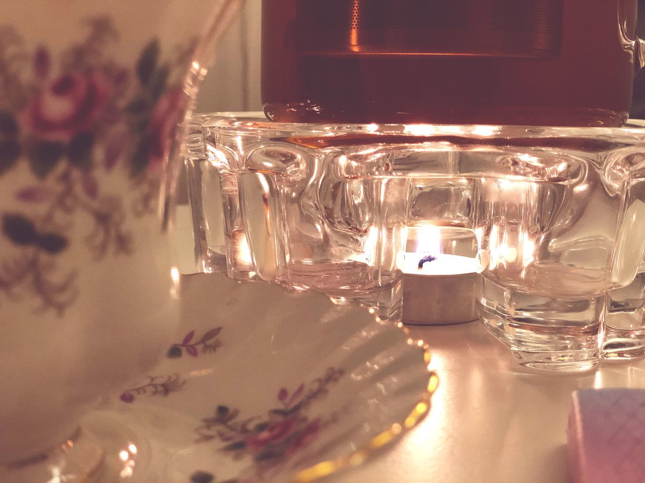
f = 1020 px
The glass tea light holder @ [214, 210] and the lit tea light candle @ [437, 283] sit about 102 mm from each other.
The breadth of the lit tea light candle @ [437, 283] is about 40 mm.
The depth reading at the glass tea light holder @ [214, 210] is 444 mm.
